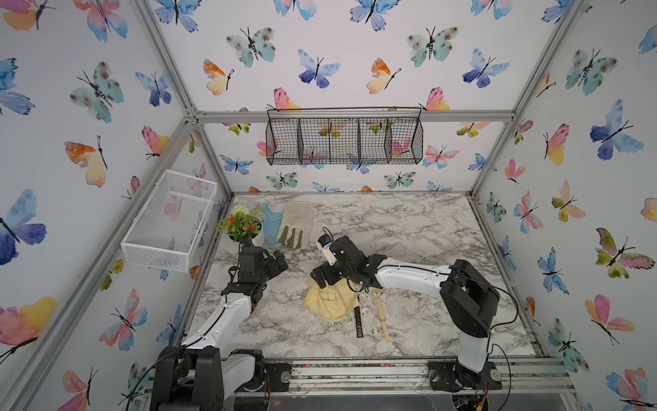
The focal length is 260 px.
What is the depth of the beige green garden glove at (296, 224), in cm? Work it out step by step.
Real size ≈ 12.4 cm
Opposite edges: (282, 222), (311, 226)
Apparent size = √((311 − 282)² + (226 − 222)²) = 29 px
Distance from the camera = focal length × real size ÷ apparent size = 260 × 12.4 ÷ 29 = 111.2 cm
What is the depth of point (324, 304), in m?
0.879
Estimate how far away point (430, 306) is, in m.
0.890
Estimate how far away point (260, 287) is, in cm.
66.9
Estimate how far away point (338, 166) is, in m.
1.170
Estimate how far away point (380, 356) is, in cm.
79.9
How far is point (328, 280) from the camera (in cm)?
78.3
